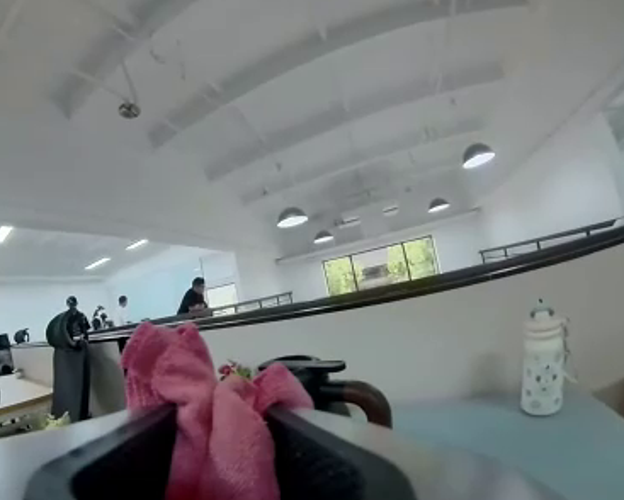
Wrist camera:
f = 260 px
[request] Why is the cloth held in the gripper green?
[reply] The cloth in the gripper is actually pink, not green.
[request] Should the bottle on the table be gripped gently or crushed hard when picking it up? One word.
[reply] Gently
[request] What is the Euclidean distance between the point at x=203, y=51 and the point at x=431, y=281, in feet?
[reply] 10.0
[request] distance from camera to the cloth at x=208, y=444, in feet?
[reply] 0.2
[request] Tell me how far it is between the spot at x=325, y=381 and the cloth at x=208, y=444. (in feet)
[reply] 0.7
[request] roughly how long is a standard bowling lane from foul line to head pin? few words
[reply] about 18 metres (60 feet)
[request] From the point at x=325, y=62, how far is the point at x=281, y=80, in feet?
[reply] 2.0
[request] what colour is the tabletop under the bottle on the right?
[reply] pale blue-grey
